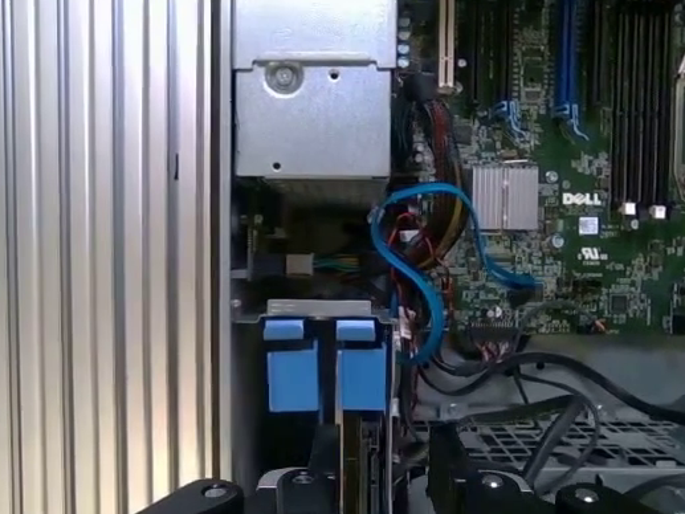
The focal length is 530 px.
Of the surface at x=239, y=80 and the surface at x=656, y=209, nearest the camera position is the surface at x=239, y=80.
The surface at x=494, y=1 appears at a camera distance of 35.7 cm.
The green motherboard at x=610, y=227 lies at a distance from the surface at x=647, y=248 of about 3.0 cm.
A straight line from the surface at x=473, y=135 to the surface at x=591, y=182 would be 8.6 cm long.
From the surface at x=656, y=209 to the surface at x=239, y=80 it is 27.9 cm.
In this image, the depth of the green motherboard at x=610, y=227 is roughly 35.8 cm.
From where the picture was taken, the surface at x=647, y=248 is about 35.9 cm away.
